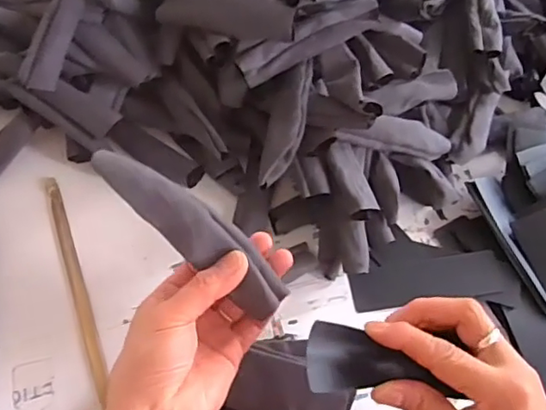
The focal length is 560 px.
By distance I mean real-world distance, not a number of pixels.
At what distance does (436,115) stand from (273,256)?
1.176 ft

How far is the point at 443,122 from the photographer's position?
0.643 m

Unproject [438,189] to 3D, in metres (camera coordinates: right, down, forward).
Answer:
(0.176, -0.016, 0.595)

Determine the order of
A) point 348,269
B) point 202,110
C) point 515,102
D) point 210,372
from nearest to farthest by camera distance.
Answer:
point 210,372
point 348,269
point 202,110
point 515,102

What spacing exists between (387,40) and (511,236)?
24.1 centimetres

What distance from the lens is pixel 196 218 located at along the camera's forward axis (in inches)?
13.80

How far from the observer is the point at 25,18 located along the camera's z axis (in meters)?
0.566

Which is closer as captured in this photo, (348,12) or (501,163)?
(348,12)

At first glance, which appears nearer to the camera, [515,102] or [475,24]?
[475,24]

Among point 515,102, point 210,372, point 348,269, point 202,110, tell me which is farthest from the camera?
point 515,102

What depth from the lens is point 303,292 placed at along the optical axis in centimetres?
57.1

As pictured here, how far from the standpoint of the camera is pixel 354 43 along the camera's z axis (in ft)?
1.918

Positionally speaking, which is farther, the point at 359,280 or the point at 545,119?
the point at 545,119

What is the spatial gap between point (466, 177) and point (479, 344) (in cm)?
36.1

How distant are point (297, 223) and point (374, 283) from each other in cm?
10.4

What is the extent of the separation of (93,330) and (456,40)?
0.525 m

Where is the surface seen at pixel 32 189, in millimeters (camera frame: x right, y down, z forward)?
(-265, -17, 615)

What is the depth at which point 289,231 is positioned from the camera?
606mm

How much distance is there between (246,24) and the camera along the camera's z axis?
532 millimetres

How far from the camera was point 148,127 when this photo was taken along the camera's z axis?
663 mm

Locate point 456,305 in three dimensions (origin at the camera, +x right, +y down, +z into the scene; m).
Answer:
(0.110, 0.060, 0.335)

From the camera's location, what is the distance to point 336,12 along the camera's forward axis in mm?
549

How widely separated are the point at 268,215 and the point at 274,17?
0.680 feet
